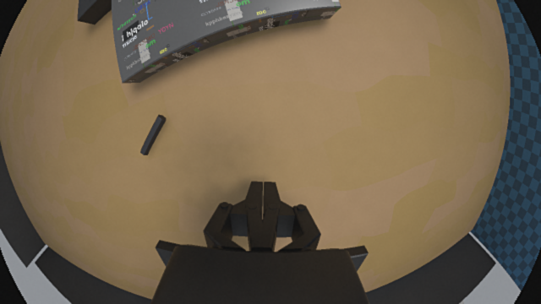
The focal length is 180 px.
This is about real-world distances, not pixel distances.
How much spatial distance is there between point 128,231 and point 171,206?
4.22 inches

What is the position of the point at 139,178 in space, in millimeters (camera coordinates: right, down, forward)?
(-128, 26, 140)

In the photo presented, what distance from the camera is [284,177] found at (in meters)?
0.142

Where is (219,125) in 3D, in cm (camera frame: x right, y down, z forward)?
(-3.7, -2.0, 12.6)

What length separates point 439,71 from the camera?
11.0cm

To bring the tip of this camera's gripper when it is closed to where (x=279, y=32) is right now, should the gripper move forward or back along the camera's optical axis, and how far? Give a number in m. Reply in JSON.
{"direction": "back", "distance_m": 0.020}

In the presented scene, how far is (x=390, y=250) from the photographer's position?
19.3 cm

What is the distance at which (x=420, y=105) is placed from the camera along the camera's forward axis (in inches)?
4.85

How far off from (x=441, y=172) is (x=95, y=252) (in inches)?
24.17

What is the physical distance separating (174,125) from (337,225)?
17.8cm

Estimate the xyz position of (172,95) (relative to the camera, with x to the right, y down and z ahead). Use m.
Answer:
(-0.075, -0.043, 0.116)

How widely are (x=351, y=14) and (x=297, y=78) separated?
7.1 centimetres

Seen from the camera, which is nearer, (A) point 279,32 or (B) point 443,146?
(A) point 279,32

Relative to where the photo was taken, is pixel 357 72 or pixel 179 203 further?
pixel 179 203

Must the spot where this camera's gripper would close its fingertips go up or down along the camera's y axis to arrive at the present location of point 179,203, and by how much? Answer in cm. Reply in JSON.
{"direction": "down", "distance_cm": 2.1}

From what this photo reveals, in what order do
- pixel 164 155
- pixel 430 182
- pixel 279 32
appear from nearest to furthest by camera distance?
pixel 279 32
pixel 164 155
pixel 430 182

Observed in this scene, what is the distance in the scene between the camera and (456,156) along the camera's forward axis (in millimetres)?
145

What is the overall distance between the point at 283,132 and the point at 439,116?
0.173 m

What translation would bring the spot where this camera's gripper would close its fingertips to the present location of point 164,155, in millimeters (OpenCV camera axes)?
(-84, -25, 8)

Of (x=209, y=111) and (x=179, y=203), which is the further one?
(x=179, y=203)

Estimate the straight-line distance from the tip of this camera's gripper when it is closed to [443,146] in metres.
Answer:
0.211

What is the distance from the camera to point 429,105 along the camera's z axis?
12.3 cm

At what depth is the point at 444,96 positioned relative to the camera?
0.119 m

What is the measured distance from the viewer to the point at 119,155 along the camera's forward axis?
13.1 centimetres

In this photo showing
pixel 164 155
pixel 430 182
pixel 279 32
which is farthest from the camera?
pixel 430 182

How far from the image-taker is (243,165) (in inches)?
5.42

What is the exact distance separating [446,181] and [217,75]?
0.299m
